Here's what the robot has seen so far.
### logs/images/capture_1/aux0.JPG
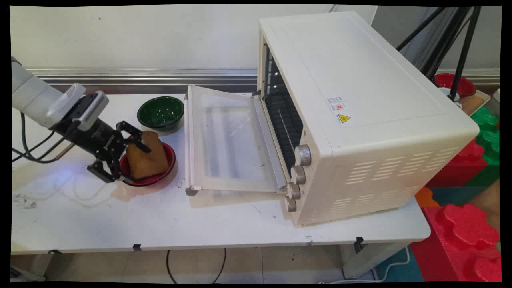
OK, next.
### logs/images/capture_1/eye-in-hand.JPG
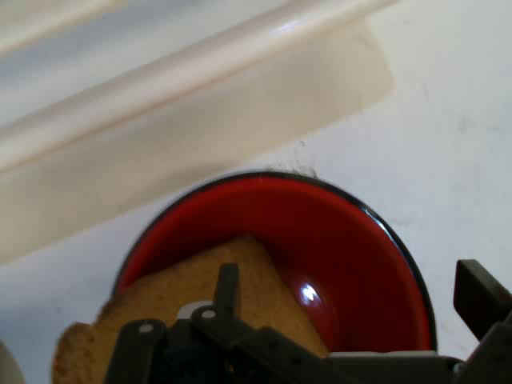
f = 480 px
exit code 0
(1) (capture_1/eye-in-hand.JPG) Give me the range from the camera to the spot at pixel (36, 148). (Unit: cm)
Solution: 22.5cm
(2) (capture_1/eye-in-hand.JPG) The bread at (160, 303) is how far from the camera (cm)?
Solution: 22.3cm
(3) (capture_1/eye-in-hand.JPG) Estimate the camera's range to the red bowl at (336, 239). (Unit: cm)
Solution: 27.0cm
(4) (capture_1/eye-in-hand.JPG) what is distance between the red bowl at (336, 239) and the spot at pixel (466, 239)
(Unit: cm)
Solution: 8.1cm
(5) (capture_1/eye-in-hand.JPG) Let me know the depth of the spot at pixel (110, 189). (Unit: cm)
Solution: 32.1cm
